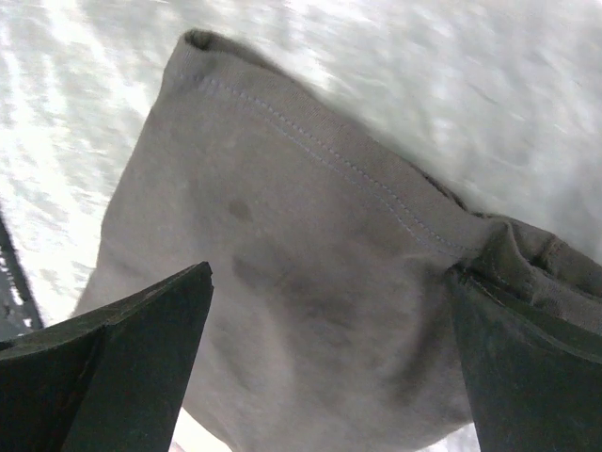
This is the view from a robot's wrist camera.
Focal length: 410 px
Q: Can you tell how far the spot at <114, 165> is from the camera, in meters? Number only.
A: 0.18
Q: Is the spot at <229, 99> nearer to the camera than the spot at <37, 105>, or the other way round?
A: spot at <229, 99>
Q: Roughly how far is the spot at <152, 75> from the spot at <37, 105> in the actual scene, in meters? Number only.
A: 0.06
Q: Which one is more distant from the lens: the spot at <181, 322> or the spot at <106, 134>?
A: spot at <106, 134>
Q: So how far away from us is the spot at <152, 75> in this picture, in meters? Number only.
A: 0.15
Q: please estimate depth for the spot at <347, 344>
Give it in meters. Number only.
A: 0.18
